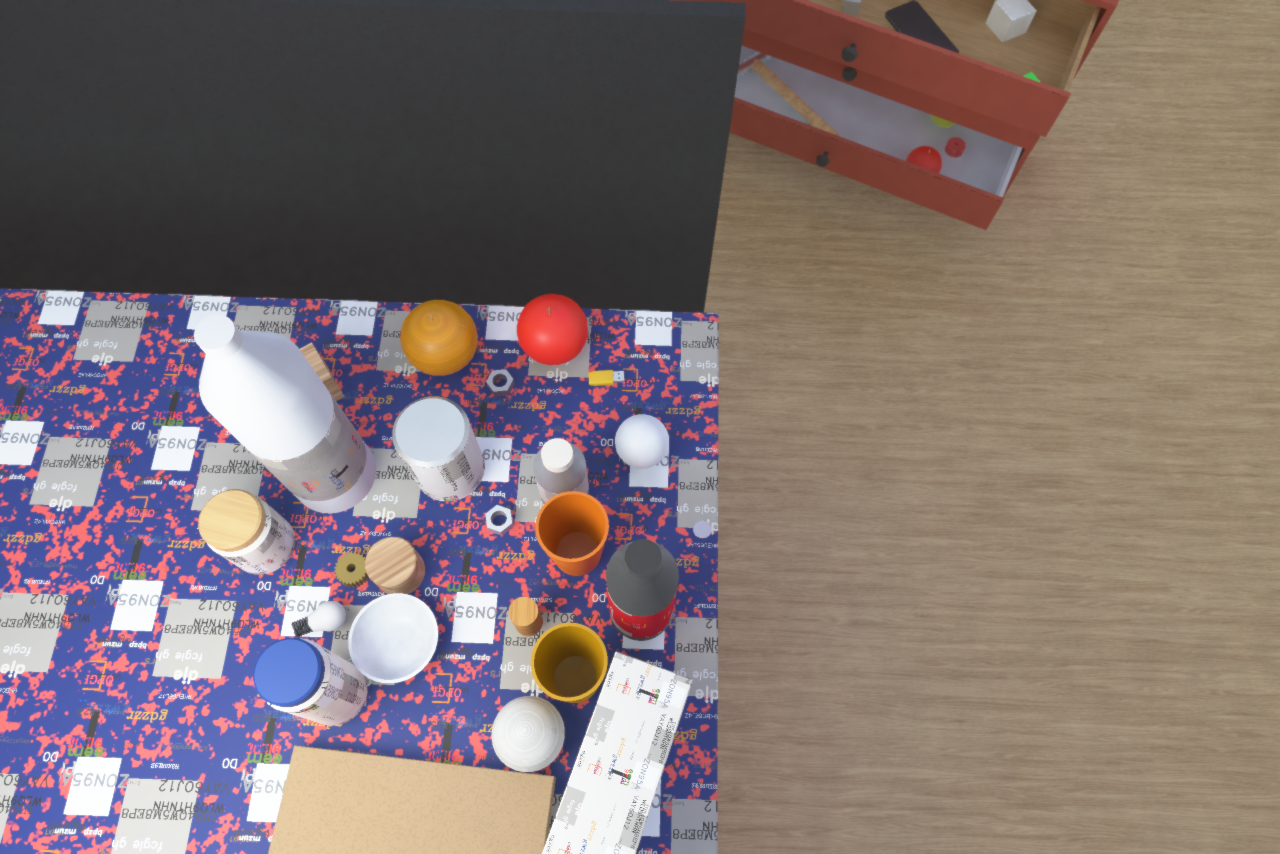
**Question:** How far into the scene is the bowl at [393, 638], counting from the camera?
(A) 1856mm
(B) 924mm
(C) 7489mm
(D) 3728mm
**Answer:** B

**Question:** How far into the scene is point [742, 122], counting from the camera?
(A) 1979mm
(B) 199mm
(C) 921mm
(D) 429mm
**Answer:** A

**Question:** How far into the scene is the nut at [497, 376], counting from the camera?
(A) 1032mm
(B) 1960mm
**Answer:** A

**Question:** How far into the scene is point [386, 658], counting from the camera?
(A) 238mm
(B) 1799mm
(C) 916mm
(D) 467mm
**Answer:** C

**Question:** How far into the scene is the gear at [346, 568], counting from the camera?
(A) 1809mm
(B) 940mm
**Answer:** B

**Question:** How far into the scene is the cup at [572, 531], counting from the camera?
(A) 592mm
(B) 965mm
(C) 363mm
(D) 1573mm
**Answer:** B

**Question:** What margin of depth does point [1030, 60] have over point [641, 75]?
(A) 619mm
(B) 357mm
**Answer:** A

